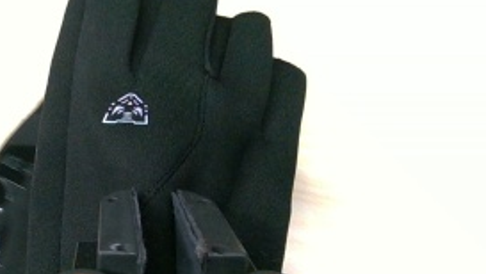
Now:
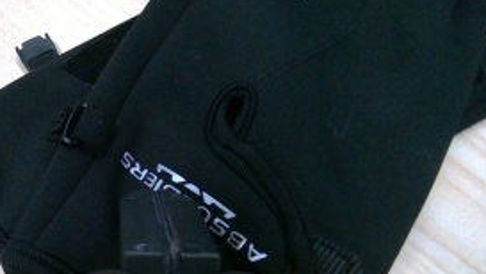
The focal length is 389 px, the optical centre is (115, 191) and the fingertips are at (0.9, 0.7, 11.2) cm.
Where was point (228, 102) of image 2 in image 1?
[19, 215]
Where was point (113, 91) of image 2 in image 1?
out of view
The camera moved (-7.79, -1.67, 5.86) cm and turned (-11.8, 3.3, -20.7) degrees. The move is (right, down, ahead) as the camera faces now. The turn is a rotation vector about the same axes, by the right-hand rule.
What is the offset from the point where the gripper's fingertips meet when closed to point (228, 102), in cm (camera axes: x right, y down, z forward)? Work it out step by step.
Same point in image 1: (19, 215)
Lens distortion: small
With the camera's turn undone = (19, 215) rotated by (11.8, -3.3, 20.7) degrees = (6, 95)
Disparity in x = 6 - 228 = -222 px
Pixels from centre = 6 - 115 = -109 px
Depth = (focal length * move right - pixels from centre * move ahead) / disparity = (389 * (-7.79) - (-109) * 5.86) / (-222) = (-3030.31 - (-638.74)) / (-222) = -2391.57 / (-222) = 10.8 cm
Right of the camera = (x - centre x) * depth / focal length = (228 - 115) * 10.8 / 389 = 3.1 cm
Down from the camera = (y - centre y) * depth / focal length = (102 - 191) * 10.8 / 389 = -2.5 cm
From the fingertips = (right, down, depth) - fingertips = (3.1, -2.5, 10.8) - (0.9, 0.7, 11.2) = (2.2, -3.2, -0.4) cm
Between the fingers? no
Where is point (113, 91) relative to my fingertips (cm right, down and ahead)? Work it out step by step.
Same point in image 1: out of view, so can't triangulate
Estimated depth: about 10.7 cm
Right of the camera = (x - centre x) * depth / focal length = (113 - 115) * 10.7 / 389 = -0.1 cm
Down from the camera = (y - centre y) * depth / focal length = (91 - 191) * 10.7 / 389 = -2.8 cm
From the fingertips = (right, down, depth) - fingertips = (-0.1, -2.8, 10.7) - (0.9, 0.7, 11.2) = (-1.0, -3.5, -0.5) cm
Between the fingers? no
